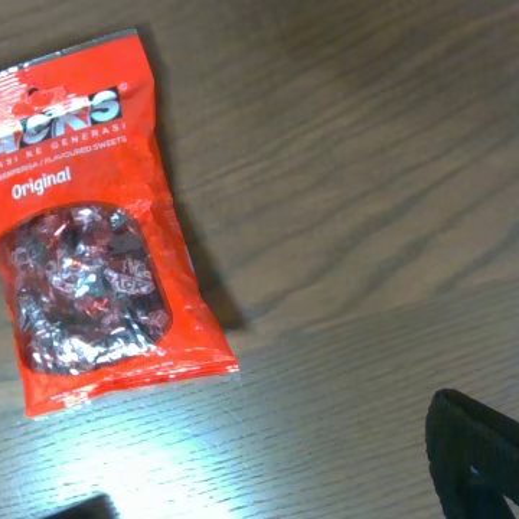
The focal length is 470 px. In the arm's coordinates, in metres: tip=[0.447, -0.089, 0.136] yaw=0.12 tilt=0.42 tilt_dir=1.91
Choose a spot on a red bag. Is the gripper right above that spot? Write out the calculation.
Red bag: pixel (41, 131)
Spot straight below the gripper: (218, 328)
Offset right in the image ≈ -0.085 m
Offset up in the image ≈ 0.092 m
Image right, in the arm's axes = (cos(yaw), sin(yaw)) = (cos(0.12), sin(0.12)) = (0.993, 0.120)
Image up, in the arm's axes = (-sin(yaw), cos(yaw)) = (-0.120, 0.993)
Move = offset right × image right + offset up × image up = -0.085 × (0.993, 0.120) + 0.092 × (-0.120, 0.993) = (-0.095, 0.081) m
Goal = tip + move = (0.447, -0.089) + (-0.095, 0.081) = (0.352, -0.008) m
Distance to move = √((-0.095)² + 0.081²) = 0.125 m
Lined up (within 0.02 m)? 0.125 ≥ 0.02, so no
